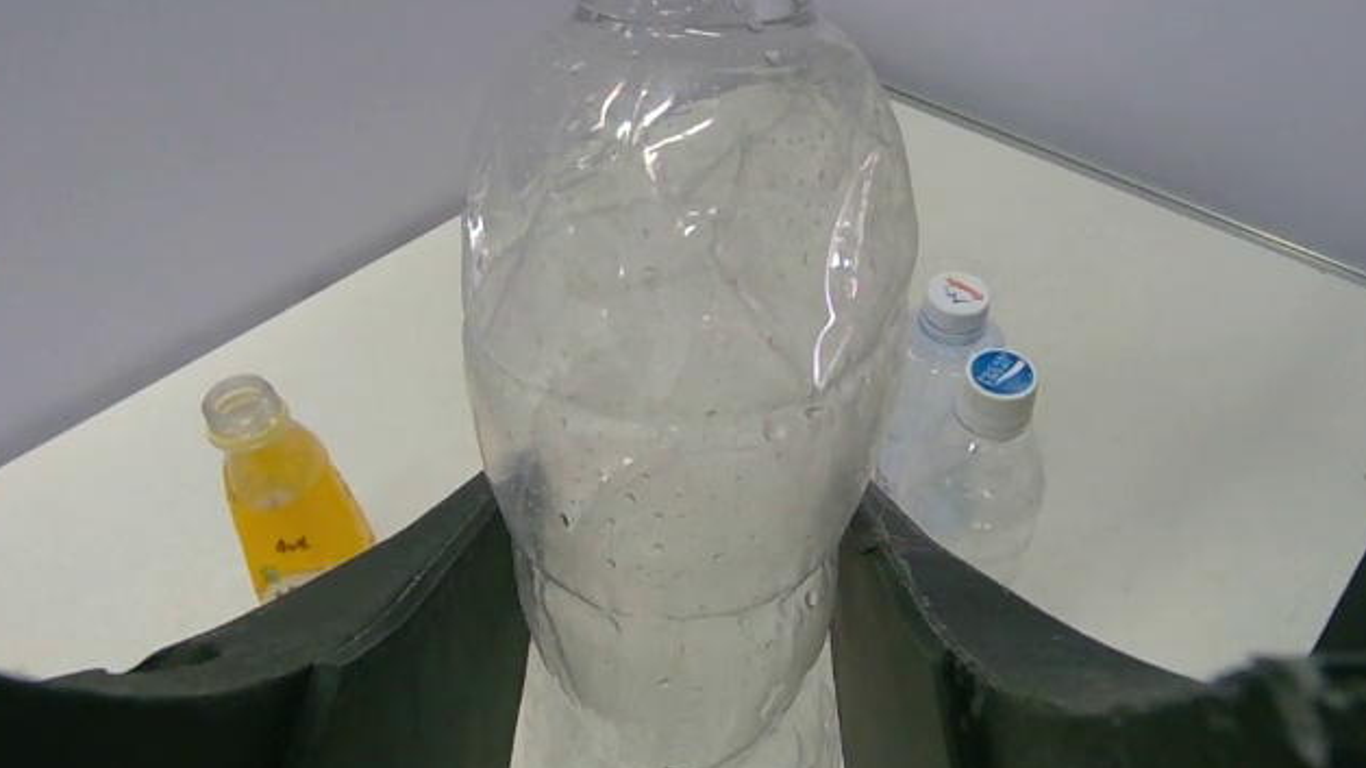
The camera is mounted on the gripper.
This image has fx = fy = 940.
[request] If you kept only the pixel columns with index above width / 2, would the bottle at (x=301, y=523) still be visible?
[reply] no
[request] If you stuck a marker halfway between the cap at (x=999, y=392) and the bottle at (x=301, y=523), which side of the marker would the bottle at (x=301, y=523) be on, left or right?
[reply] left
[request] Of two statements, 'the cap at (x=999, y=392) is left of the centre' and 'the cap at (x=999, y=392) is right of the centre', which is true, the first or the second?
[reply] the second
